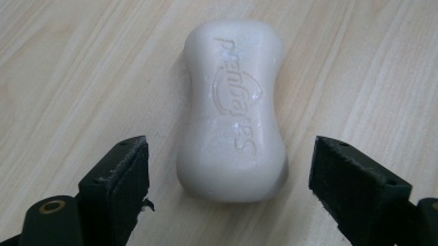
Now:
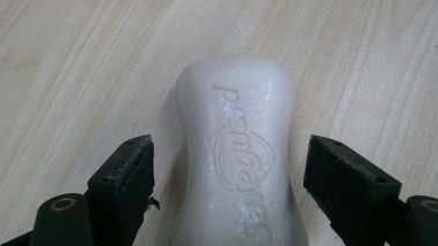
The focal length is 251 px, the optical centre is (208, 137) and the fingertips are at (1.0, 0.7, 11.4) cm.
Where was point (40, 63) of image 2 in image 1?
[73, 31]
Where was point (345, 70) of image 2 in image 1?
[329, 41]
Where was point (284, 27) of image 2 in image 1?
[278, 5]
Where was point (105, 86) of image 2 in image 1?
[125, 50]
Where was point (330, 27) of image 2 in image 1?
[317, 5]
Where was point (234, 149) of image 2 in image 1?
[229, 84]
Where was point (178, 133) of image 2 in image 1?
[185, 88]
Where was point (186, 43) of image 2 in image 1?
[195, 17]
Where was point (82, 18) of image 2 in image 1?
out of view
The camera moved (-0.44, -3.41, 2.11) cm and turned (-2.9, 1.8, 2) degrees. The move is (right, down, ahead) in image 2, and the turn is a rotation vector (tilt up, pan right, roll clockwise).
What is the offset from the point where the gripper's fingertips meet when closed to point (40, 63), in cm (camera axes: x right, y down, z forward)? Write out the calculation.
Match in image 1: (73, 31)
Lens distortion: small
Without the rotation = (73, 31) rotated by (2.9, -1.8, -2) degrees = (55, 19)
Parallax in y = 19 - 63 = -44 px
Pixels from centre = 19 - 137 = -118 px
Depth = (focal length · move down - pixels from centre · move ahead) / parallax = (251 · (-3.41) - (-118) · 2.11) / (-44) = (-855.91 - (-248.98)) / (-44) = -606.93 / (-44) = 13.8 cm
Right of the camera = (x - centre x) · depth / focal length = (40 - 208) · 13.8 / 251 = -9.2 cm
Down from the camera = (y - centre y) · depth / focal length = (63 - 137) · 13.8 / 251 = -4.1 cm
Offset = (right, down, depth) - fingertips = (-9.2, -4.1, 13.8) - (1.0, 0.7, 11.4) = (-10.2, -4.8, 2.4) cm
Would closing now pinch that exact spot? no
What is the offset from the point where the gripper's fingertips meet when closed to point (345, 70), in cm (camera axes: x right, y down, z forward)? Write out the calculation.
Match in image 1: (329, 41)
Lens distortion: small
Without the rotation = (329, 41) rotated by (2.9, -1.8, -2) degrees = (318, 24)
Parallax in y = 24 - 70 = -46 px
Pixels from centre = 24 - 137 = -113 px
Depth = (focal length · move down - pixels from centre · move ahead) / parallax = (251 · (-3.41) - (-113) · 2.11) / (-46) = (-855.91 - (-238.43)) / (-46) = -617.48 / (-46) = 13.4 cm
Right of the camera = (x - centre x) · depth / focal length = (345 - 208) · 13.4 / 251 = 7.3 cm
Down from the camera = (y - centre y) · depth / focal length = (70 - 137) · 13.4 / 251 = -3.6 cm
Offset = (right, down, depth) - fingertips = (7.3, -3.6, 13.4) - (1.0, 0.7, 11.4) = (6.3, -4.3, 2.0) cm
Would closing now pinch that exact spot? no
